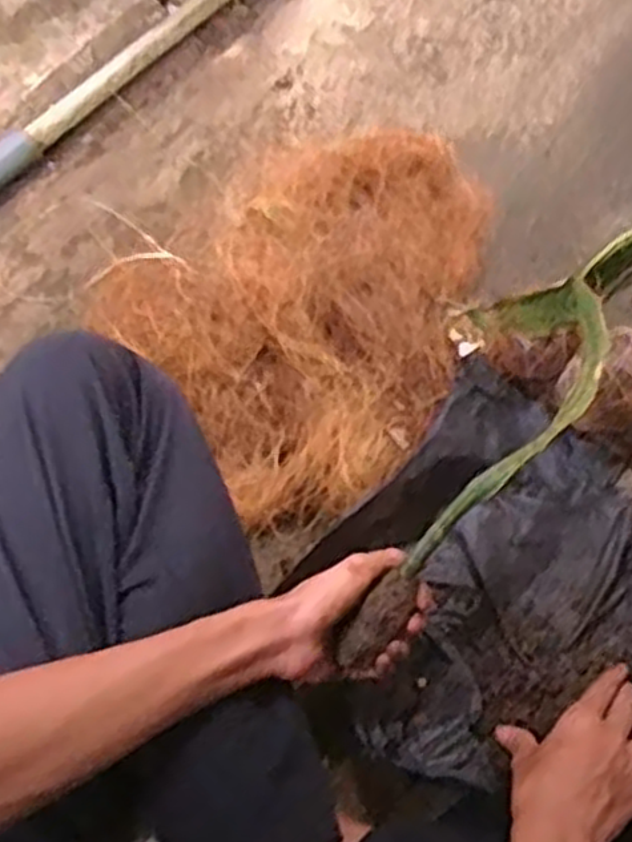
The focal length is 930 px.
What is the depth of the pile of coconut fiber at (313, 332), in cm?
75.2
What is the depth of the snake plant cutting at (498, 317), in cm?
65.3
